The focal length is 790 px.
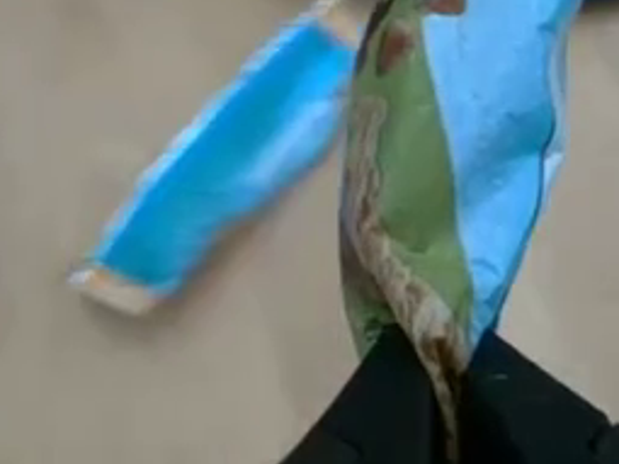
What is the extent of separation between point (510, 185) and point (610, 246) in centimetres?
19.6

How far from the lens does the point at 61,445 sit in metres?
0.24

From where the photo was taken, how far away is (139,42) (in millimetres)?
298

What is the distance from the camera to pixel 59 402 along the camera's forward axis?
0.24 metres

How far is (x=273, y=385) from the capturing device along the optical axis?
0.25m

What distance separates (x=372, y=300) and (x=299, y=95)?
7.35 inches

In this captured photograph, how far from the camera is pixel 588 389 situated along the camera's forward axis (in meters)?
0.25

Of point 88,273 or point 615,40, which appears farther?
point 615,40

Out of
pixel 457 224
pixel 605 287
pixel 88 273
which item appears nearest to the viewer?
pixel 457 224

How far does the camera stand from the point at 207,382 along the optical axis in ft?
0.81

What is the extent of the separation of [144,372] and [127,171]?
71mm

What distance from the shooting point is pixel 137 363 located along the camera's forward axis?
9.83 inches

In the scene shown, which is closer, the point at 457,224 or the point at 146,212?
the point at 457,224

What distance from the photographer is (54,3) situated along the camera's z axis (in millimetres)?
303

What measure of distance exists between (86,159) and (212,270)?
6.1 centimetres

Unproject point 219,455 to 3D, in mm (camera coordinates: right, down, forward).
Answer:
(-27, 67, 240)

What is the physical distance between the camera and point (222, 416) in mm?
245

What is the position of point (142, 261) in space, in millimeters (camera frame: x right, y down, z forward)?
(-50, 9, 244)

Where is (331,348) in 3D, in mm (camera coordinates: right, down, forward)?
(7, 37, 255)

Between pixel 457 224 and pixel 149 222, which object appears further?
pixel 149 222

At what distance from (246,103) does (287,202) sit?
0.04 meters

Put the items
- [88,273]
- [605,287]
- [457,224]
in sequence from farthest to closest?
[605,287]
[88,273]
[457,224]

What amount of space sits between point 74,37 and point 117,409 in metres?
0.14
